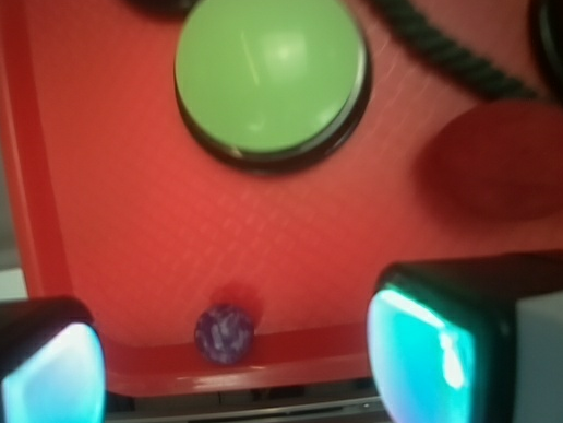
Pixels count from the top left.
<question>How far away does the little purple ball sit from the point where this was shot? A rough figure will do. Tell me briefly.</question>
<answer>About 15 centimetres.</answer>
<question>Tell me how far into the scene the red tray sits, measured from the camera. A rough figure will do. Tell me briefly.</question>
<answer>I'd say 18 centimetres.</answer>
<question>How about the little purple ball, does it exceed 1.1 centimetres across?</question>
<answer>Yep</answer>
